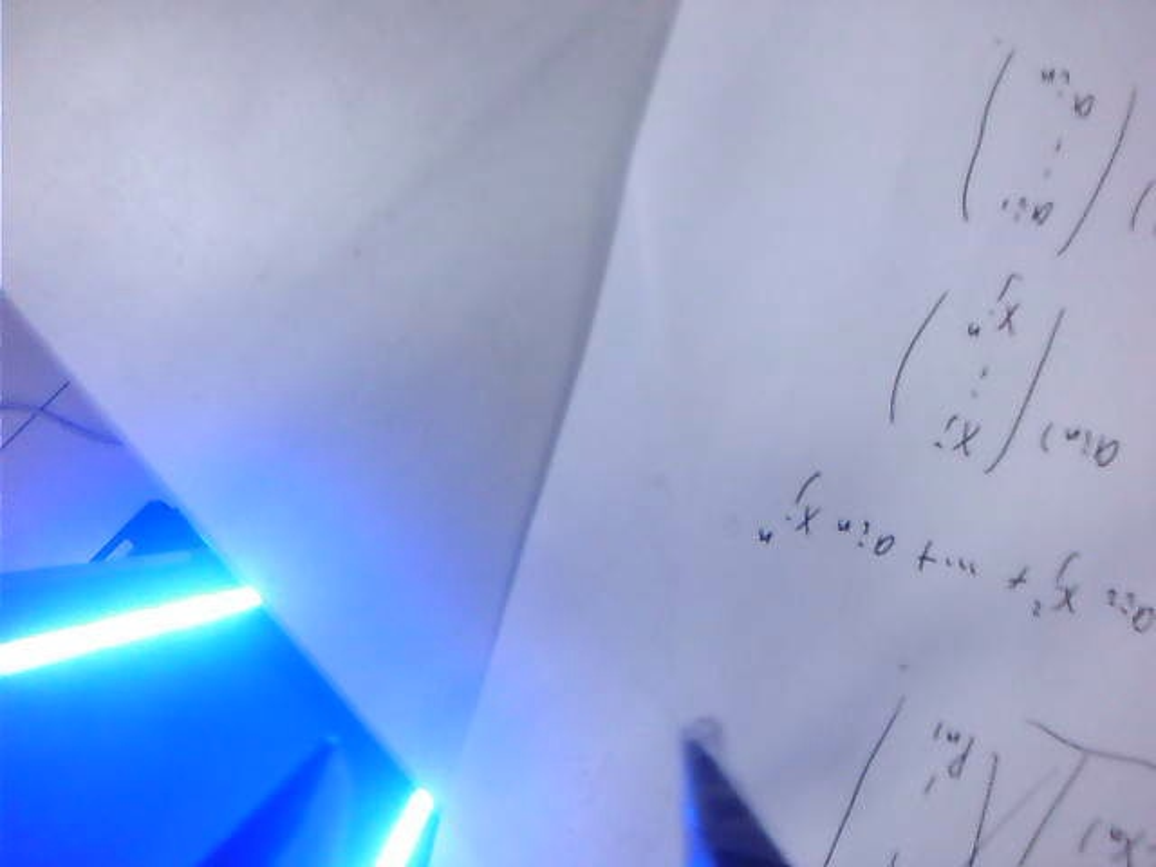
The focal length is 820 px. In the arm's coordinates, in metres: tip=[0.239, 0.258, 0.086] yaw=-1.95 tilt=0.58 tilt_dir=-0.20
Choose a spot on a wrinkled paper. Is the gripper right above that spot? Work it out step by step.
Wrinkled paper: pixel (849, 416)
Spot straight below the gripper: (577, 638)
Offset right in the picture ≈ 0.048 m
Offset up in the picture ≈ 0.042 m
Picture right, in the arm's axes = (cos(yaw), sin(yaw)) = (cos(-1.95), sin(-1.95)) = (-0.370, -0.929)
Picture up, in the arm's axes = (-sin(yaw), cos(yaw)) = (0.929, -0.370)
Move = offset right × picture right + offset up × picture up = 0.048 × (-0.370, -0.929) + 0.042 × (0.929, -0.370) = (0.021, -0.060) m
Target = tip + move = (0.239, 0.258) + (0.021, -0.060) = (0.260, 0.198) m
Distance to move = √(0.021² + (-0.060)²) = 0.064 m
Lined up (within 0.02 m)? 0.064 ≥ 0.02, so no
